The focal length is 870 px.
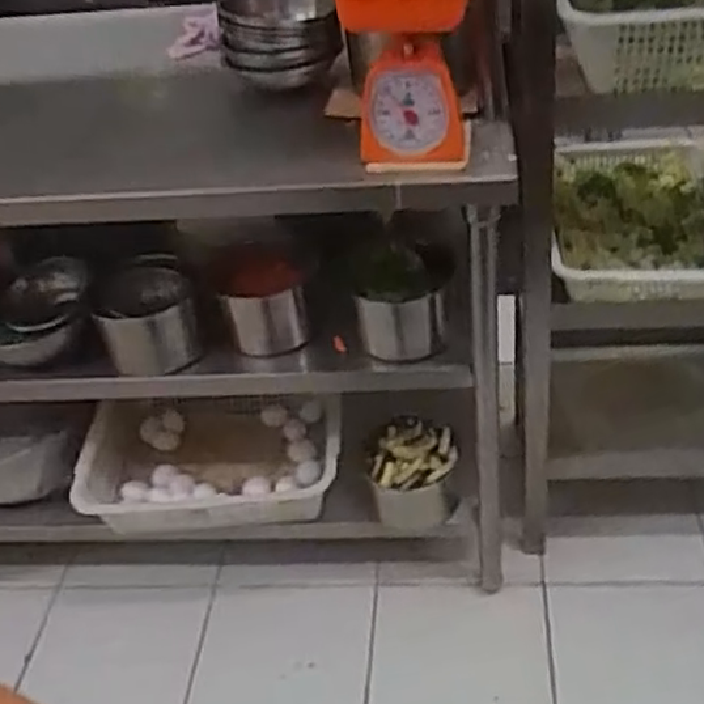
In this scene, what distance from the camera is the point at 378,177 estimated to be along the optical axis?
104.3 cm

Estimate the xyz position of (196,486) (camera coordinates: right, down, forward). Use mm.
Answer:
(-267, 231, 1540)

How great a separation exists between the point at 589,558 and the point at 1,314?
112.7cm

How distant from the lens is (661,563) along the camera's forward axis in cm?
158.9

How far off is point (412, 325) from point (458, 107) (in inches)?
12.69

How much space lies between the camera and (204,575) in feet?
5.596

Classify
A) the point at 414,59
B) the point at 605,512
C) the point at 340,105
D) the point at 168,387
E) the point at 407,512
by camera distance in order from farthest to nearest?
the point at 605,512, the point at 407,512, the point at 168,387, the point at 340,105, the point at 414,59

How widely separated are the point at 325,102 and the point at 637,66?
1.406 feet

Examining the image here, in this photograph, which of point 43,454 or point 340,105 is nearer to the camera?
point 340,105

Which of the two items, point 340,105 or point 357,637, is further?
point 357,637

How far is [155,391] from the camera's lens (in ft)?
4.409

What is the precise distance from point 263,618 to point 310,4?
108.2 cm

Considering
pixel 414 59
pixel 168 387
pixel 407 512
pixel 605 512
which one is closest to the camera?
pixel 414 59

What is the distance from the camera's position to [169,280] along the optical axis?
1400 millimetres

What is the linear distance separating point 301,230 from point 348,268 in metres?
0.106

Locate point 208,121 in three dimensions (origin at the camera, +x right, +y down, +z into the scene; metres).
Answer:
(-0.219, -0.355, 1.324)

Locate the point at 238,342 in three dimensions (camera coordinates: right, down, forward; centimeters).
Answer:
(-17.4, -1.7, 135.6)

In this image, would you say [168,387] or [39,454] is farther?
[39,454]

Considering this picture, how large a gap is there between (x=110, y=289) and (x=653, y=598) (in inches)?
42.84

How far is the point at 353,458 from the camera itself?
4.969 ft

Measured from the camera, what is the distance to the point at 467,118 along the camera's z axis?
112.7 cm

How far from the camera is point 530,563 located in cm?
161.6

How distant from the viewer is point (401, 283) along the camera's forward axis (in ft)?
4.317
